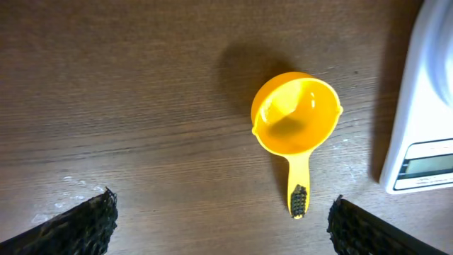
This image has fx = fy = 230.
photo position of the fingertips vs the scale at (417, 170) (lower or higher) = lower
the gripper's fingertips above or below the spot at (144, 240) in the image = above
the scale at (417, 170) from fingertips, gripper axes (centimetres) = 18 to the right, 6 down, 10 forward
